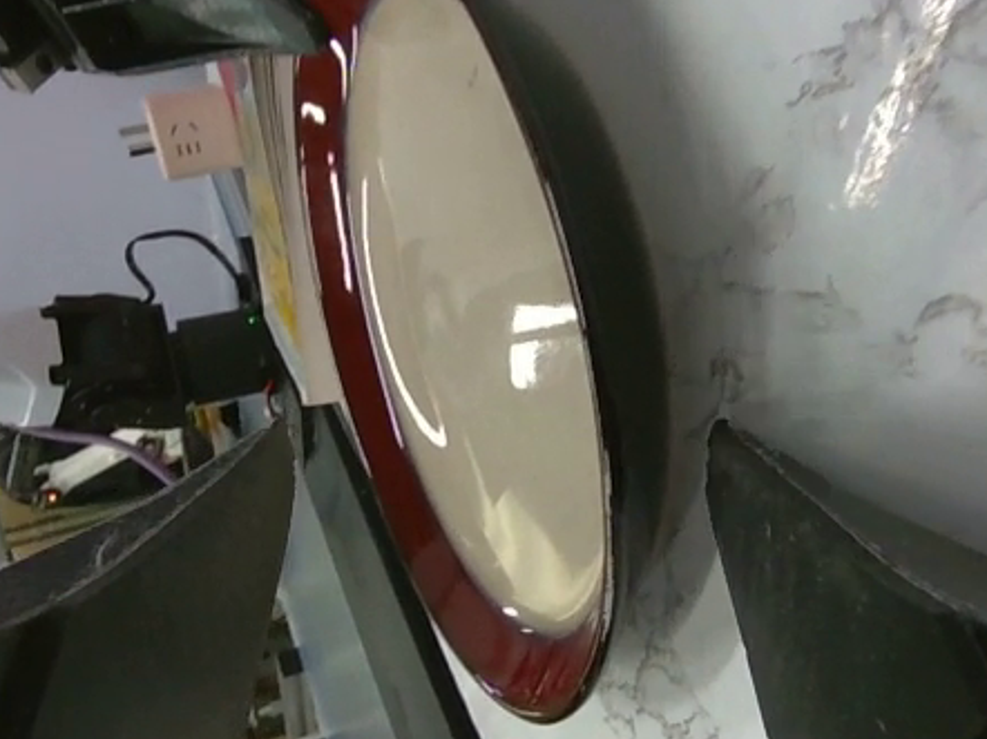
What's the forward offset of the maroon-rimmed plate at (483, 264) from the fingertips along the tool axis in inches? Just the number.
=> 3.0
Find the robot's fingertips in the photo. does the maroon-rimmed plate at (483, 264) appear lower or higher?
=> higher
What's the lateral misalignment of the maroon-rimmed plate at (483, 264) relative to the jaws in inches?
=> left 0.2
